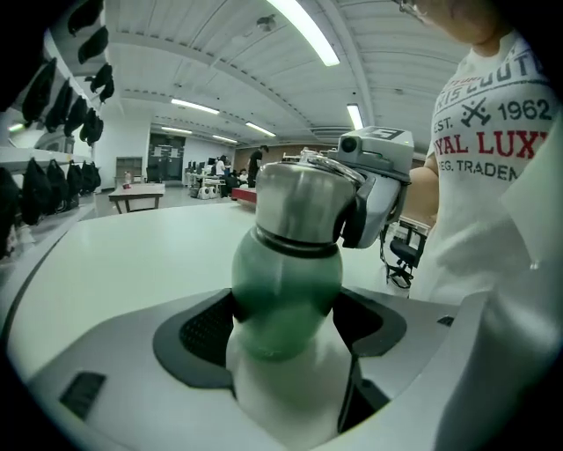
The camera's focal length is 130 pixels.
[INFO] Euclidean distance the surface at (354,111) to the surface at (269,108): 218 cm
[INFO] Euclidean distance the surface at (159,239) to the surface at (289,263): 29 cm
[INFO] Euclidean distance the surface at (288,143) to the surface at (333,246): 534 cm
[INFO] camera-nearest of the surface at (354,111) and the surface at (269,108): the surface at (354,111)
